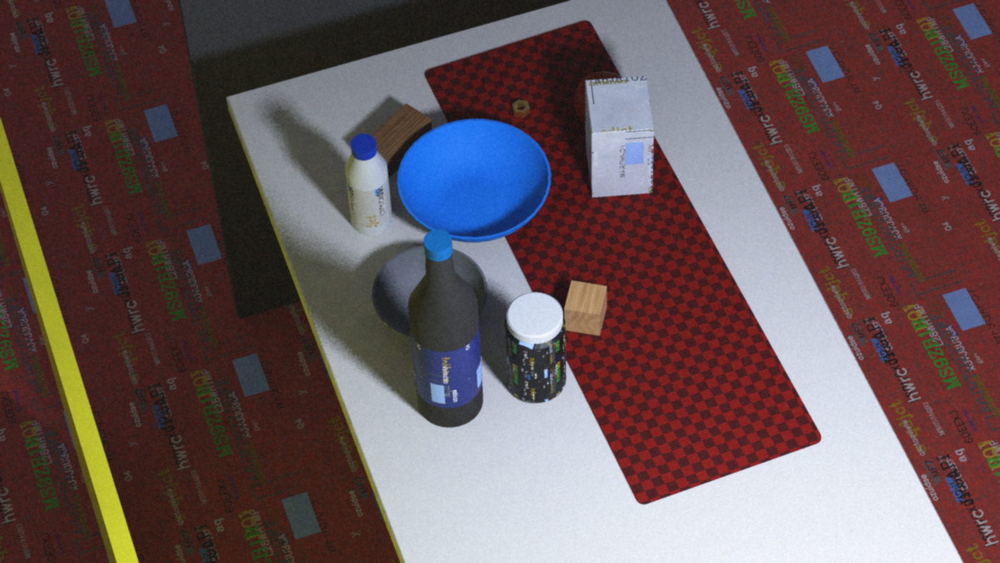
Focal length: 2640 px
Q: What distance separates the bowl at (474, 179) from the camera? (Unit: m)
A: 3.21 m.
Q: How far away does the bottle at (445, 339) sit from the point where this was shot? (Unit: m)
A: 2.86 m.
Q: What's the distance to the nut at (521, 105) from the camera position? (Unit: m)
A: 3.27 m.
Q: Give me the depth of point (956, 498). (Unit: m)
A: 3.77 m.
Q: Out of the box at (619, 136) and point (996, 51), which is closer in?
A: The box at (619, 136).
Q: the depth at point (435, 222)? (Unit: m)
A: 3.16 m.
